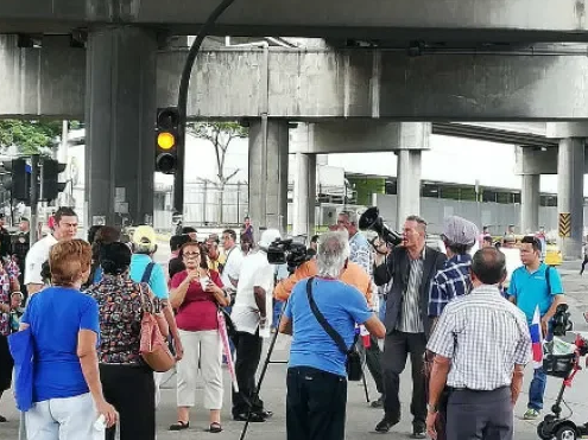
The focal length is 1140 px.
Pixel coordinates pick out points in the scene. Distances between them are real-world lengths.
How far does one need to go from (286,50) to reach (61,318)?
94.8 feet

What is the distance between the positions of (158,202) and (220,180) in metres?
4.24

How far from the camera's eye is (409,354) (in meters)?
12.6

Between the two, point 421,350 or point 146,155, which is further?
point 146,155

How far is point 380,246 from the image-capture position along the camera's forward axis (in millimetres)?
14483

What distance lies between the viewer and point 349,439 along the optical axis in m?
11.6

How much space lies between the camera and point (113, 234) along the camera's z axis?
9.33 m

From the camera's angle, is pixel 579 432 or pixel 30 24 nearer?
pixel 579 432

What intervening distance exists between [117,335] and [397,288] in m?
4.25

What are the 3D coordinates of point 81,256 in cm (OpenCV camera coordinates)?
(-131, 23, 703)

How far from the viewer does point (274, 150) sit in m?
38.9

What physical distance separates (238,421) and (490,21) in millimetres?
11684

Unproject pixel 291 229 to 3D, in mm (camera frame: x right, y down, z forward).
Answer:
(-125, 498, 59498)

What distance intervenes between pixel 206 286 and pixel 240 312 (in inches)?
39.9

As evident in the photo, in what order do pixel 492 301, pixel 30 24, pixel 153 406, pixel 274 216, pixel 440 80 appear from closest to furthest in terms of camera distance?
pixel 492 301, pixel 153 406, pixel 30 24, pixel 440 80, pixel 274 216

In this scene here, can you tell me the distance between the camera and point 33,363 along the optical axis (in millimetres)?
6960

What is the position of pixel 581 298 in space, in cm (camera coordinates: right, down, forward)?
(927, 253, 3667)

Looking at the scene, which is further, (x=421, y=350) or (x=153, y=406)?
(x=421, y=350)

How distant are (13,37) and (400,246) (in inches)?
935

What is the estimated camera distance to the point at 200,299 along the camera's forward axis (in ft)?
39.7

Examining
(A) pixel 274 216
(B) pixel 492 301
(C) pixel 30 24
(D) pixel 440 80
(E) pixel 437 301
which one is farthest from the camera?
(A) pixel 274 216

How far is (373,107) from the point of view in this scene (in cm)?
3273

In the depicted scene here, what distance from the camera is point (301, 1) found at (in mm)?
21598
